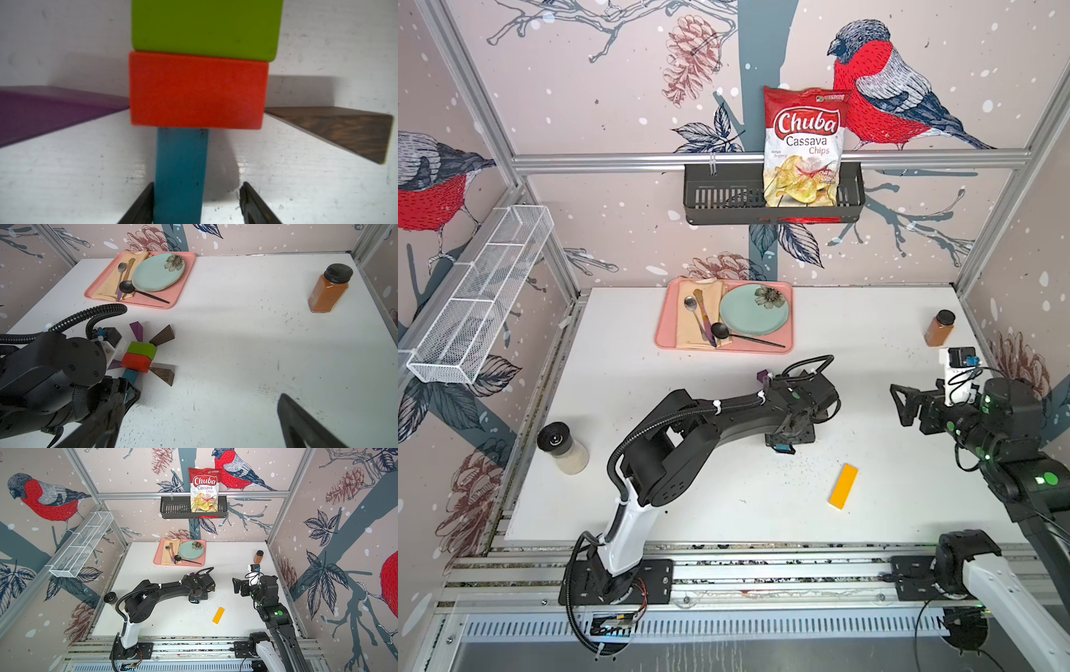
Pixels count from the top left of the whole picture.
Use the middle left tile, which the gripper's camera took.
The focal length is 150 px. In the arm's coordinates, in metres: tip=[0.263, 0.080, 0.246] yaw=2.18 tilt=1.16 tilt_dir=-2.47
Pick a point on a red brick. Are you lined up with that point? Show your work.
Red brick: at (135, 362)
Where the gripper would land, going straight down: (221, 433)
Error right in the image: about -0.187 m
Error up in the image: about 0.122 m
Image right, in the arm's axes = (cos(yaw), sin(yaw)) = (cos(2.18), sin(2.18)) = (-0.572, 0.820)
Image up, in the arm's axes = (-sin(yaw), cos(yaw)) = (-0.820, -0.572)
Move = error right * image right + error up * image up = -0.187 * (-0.572, 0.820) + 0.122 * (-0.820, -0.572) = (0.007, -0.223) m
Goal = tip + move = (0.263, 0.080) + (0.007, -0.223) = (0.270, -0.143) m
Distance to move = sqrt(0.007^2 + (-0.223)^2) = 0.223 m
Lined up (within 0.02 m)? 0.223 >= 0.02, so no
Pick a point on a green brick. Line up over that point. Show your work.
Green brick: at (142, 349)
Where the gripper would land, going straight down: (221, 433)
Error right in the image: about -0.177 m
Error up in the image: about 0.152 m
Image right, in the arm's axes = (cos(yaw), sin(yaw)) = (cos(2.18), sin(2.18)) = (-0.572, 0.820)
Image up, in the arm's axes = (-sin(yaw), cos(yaw)) = (-0.820, -0.572)
Move = error right * image right + error up * image up = -0.177 * (-0.572, 0.820) + 0.152 * (-0.820, -0.572) = (-0.023, -0.232) m
Goal = tip + move = (0.263, 0.080) + (-0.023, -0.232) = (0.240, -0.152) m
Distance to move = sqrt((-0.023)^2 + (-0.232)^2) = 0.233 m
Lined up before moving (within 0.02 m)? 0.233 >= 0.02, so no
